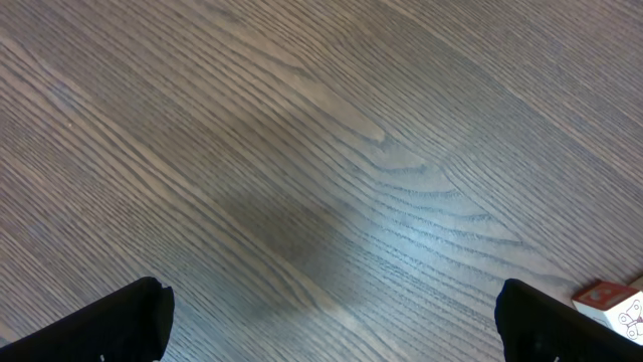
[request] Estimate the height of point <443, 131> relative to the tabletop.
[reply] 0 mm
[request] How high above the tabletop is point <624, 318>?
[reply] 31 mm
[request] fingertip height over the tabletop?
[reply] 151 mm
